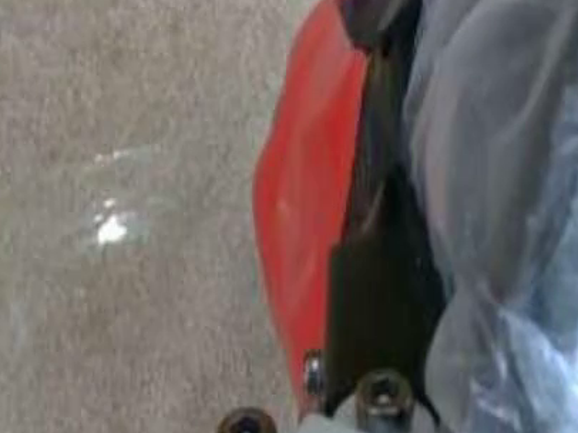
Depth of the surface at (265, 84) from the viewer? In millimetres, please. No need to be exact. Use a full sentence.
The surface at (265, 84) sits 449 mm from the camera.
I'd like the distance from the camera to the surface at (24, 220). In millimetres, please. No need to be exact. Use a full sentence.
The surface at (24, 220) has a depth from the camera of 392 mm.
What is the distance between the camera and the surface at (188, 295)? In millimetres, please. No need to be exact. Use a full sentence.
The surface at (188, 295) has a depth from the camera of 409 mm.
